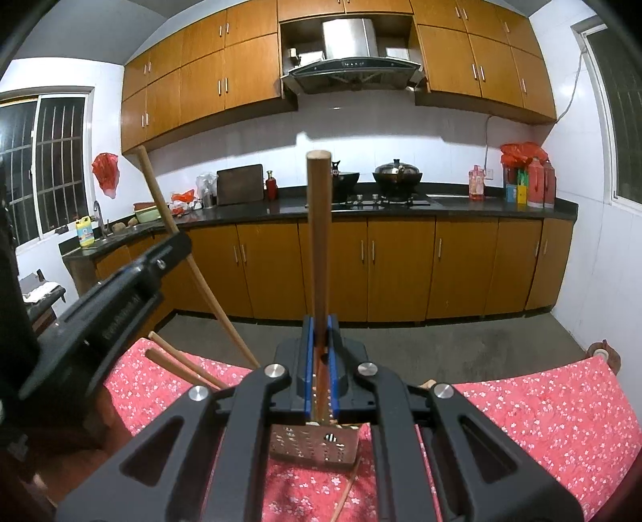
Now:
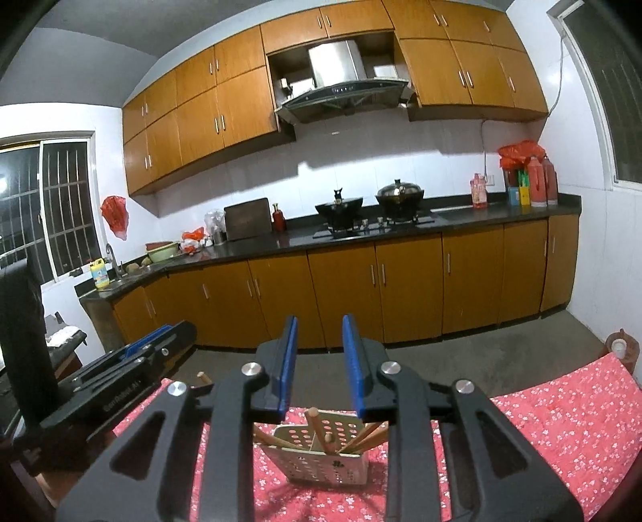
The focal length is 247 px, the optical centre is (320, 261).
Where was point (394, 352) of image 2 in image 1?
[376, 334]
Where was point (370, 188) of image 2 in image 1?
[368, 166]
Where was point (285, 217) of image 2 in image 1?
[278, 185]
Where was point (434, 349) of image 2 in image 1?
[416, 333]
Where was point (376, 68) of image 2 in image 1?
[389, 50]
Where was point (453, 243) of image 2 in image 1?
[446, 229]
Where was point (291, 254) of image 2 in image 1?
[281, 222]
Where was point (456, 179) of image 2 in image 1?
[455, 168]
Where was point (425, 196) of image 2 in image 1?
[423, 180]
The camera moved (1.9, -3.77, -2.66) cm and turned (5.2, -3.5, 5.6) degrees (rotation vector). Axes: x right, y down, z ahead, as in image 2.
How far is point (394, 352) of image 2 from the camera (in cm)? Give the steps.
Same point in image 1: (376, 334)
Lens distortion: too large to triangulate
Depth ~ 142.3 cm
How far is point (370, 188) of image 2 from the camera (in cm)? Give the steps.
Same point in image 1: (368, 166)
Lens distortion: too large to triangulate
Depth ~ 172.3 cm
